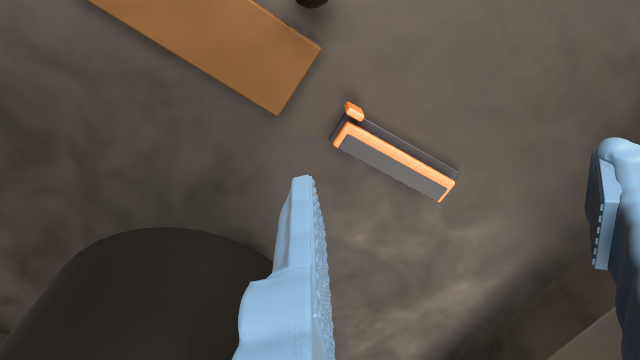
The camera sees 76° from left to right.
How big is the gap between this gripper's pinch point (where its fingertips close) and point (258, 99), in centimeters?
12.6

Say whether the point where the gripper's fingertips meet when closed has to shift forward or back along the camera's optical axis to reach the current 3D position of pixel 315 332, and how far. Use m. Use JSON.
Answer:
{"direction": "back", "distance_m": 0.088}

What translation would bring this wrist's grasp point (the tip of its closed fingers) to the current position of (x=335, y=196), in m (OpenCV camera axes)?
(0.013, 0.002, 0.143)

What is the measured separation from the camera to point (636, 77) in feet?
1.010

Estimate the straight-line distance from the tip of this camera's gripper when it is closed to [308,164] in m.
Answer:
0.130

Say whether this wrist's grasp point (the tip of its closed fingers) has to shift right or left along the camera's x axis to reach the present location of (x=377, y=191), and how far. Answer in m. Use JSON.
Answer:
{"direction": "right", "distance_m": 0.049}

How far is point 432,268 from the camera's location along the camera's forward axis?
1.267 feet

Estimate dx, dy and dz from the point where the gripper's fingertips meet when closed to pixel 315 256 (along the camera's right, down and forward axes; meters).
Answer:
(-0.002, 0.014, -0.062)

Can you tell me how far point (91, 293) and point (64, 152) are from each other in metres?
0.114

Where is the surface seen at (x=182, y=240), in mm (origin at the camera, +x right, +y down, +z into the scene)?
(-115, 51, 340)

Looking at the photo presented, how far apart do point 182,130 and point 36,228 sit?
16.3cm

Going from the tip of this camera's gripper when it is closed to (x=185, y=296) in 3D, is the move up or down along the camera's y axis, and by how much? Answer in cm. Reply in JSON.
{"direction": "down", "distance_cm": 7.0}

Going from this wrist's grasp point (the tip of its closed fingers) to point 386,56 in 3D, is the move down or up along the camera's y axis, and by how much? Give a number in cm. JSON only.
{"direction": "up", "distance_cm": 10.1}

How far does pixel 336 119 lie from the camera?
31.4cm

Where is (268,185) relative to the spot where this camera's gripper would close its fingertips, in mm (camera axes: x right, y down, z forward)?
(-43, -8, 135)

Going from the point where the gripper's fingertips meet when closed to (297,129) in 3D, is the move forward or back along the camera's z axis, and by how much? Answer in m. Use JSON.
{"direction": "forward", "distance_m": 0.114}

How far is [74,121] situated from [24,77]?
4.2cm

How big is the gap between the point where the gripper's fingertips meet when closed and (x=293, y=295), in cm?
8.6

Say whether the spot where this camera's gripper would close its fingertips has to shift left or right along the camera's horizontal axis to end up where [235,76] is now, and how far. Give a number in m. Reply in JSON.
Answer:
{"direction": "left", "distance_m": 0.060}

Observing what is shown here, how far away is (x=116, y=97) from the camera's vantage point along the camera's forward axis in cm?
30.0
